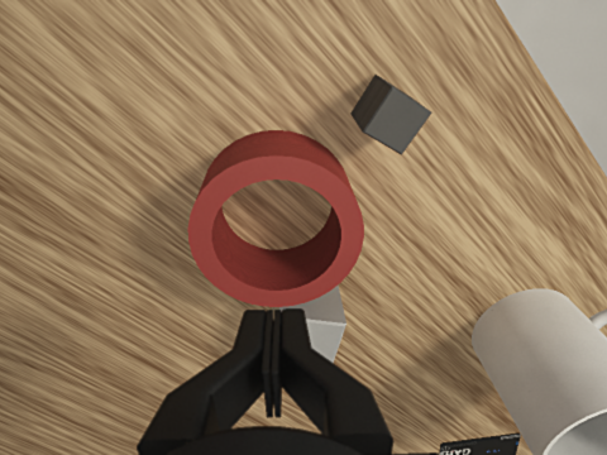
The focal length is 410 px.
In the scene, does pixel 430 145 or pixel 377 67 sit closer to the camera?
pixel 377 67

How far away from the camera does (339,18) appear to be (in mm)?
226

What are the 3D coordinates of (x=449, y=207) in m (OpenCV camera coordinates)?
(0.104, -0.014, 0.290)

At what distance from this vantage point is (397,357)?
0.362m

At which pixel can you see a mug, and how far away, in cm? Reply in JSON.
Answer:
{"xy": [579, 377], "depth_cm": 26.0}

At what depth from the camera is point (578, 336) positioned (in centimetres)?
28.5

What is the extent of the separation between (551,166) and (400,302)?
0.148 m

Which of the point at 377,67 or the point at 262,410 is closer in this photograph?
the point at 377,67

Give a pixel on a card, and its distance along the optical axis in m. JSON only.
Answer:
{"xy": [483, 445], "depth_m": 0.436}

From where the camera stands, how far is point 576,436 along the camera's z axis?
311mm

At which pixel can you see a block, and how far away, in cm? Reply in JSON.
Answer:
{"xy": [388, 115], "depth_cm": 21.3}

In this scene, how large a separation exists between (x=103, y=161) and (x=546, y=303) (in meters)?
0.338

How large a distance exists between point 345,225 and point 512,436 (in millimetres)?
357

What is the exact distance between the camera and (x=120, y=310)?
31.8 cm

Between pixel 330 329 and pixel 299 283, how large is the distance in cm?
4.4

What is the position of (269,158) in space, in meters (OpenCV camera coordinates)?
(-0.018, -0.036, 0.214)

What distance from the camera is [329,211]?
0.937 feet

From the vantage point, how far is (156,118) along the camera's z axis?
0.810 feet

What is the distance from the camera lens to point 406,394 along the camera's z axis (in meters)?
0.389
